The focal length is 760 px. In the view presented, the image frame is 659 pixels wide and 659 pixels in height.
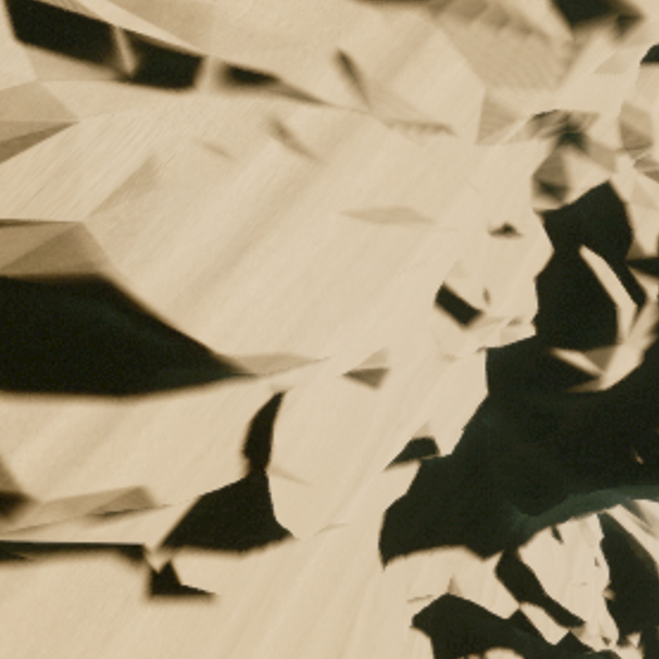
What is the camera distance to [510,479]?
15425mm

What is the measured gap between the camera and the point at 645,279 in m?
12.3

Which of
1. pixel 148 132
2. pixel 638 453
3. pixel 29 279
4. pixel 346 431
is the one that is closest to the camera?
pixel 148 132

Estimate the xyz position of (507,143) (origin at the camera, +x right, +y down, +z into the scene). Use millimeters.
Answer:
(2366, -2462, 9671)

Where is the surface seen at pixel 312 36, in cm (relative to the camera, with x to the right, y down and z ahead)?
(-14, -226, 566)

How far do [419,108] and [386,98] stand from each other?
56 cm

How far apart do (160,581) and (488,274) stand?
17.4 ft

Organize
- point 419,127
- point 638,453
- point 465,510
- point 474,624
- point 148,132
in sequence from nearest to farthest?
point 148,132
point 419,127
point 638,453
point 465,510
point 474,624

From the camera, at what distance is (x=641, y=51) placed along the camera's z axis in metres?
8.75

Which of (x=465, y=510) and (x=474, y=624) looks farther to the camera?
(x=474, y=624)

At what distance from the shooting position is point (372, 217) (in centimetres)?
747

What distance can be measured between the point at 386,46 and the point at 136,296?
276 cm

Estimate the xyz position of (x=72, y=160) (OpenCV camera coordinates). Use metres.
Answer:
(-1.70, -1.19, 5.43)

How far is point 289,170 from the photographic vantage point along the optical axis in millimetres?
6425

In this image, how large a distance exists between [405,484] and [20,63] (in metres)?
9.38

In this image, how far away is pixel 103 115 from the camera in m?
5.41

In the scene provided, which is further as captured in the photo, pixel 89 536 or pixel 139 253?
pixel 89 536

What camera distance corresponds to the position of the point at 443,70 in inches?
271

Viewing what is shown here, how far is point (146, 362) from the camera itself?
690cm

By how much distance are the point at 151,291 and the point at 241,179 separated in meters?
1.05

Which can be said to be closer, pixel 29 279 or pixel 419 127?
pixel 29 279

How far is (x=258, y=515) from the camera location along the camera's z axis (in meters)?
9.82

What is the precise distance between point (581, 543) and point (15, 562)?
14.8m
